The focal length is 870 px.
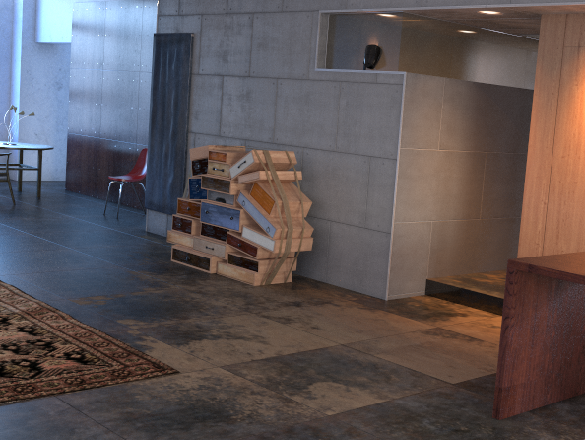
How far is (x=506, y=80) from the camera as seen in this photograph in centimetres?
923

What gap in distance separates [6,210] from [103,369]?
7519mm

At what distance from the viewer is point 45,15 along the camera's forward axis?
16.1 meters

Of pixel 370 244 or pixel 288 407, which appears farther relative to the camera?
pixel 370 244

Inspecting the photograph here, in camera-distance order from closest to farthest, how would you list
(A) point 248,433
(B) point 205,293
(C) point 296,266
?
1. (A) point 248,433
2. (B) point 205,293
3. (C) point 296,266

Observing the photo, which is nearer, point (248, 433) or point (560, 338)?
point (248, 433)

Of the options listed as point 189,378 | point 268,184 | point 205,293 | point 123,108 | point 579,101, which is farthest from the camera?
point 123,108

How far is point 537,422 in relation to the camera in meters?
5.06

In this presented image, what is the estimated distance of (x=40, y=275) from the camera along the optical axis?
8.45 m

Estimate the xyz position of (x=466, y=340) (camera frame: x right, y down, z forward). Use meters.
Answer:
(1.39, 0.97, 6.88)

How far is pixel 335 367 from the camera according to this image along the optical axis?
599cm

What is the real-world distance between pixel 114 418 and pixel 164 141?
6568mm

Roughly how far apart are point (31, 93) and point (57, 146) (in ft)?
3.56

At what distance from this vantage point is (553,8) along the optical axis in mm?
6907

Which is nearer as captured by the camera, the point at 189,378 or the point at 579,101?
the point at 189,378

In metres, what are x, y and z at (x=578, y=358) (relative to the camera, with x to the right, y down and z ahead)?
(1.88, 0.91, 5.56)

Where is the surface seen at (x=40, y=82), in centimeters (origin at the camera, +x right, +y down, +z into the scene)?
(-454, -251, 1660)

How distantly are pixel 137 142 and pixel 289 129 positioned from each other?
16.4 feet

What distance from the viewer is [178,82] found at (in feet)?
35.5

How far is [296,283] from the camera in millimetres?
8766

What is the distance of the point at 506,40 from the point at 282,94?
8.10ft

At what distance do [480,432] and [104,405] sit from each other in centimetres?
211

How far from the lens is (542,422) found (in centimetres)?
506
